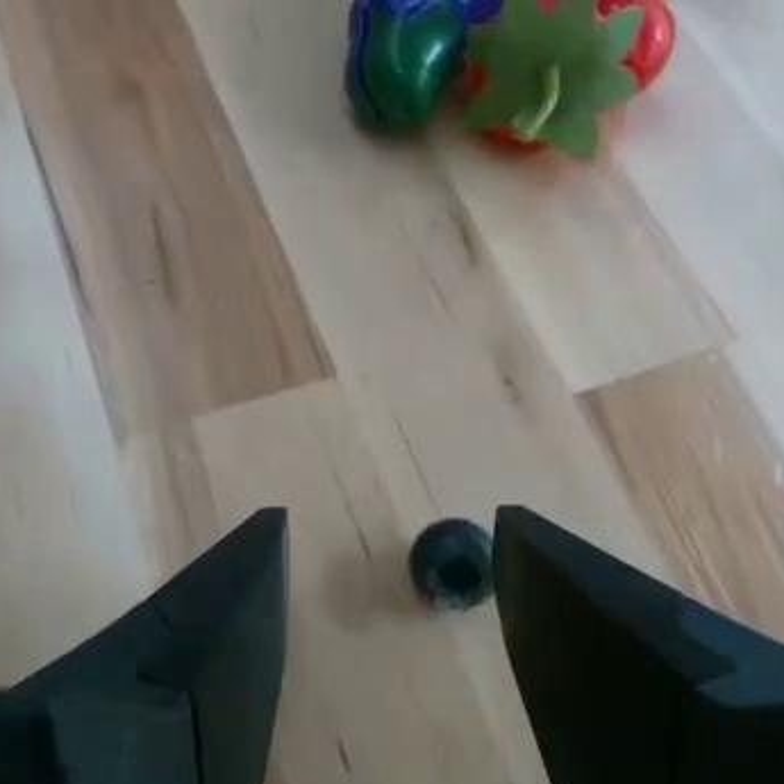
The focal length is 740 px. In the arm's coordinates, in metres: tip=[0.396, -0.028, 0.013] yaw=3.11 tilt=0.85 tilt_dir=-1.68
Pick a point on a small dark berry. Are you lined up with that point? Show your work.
Small dark berry: at (451, 564)
Going straight down, the gripper lands at: (377, 579)
Offset right in the picture ≈ 0.012 m
Offset up in the picture ≈ 0.001 m
Picture right, in the arm's axes = (cos(yaw), sin(yaw)) = (cos(3.11), sin(3.11)) = (-1.000, 0.032)
Picture up, in the arm's axes = (-sin(yaw), cos(yaw)) = (-0.032, -1.000)
Move = offset right × picture right + offset up × picture up = 0.012 × (-1.000, 0.032) + 0.001 × (-0.032, -1.000) = (-0.012, -0.001) m
Goal = tip + move = (0.396, -0.028) + (-0.012, -0.001) = (0.384, -0.029) m
Distance to move = √((-0.012)² + (-0.001)²) = 0.012 m
Lined up (within 0.02 m)? 0.012 < 0.02, so yes
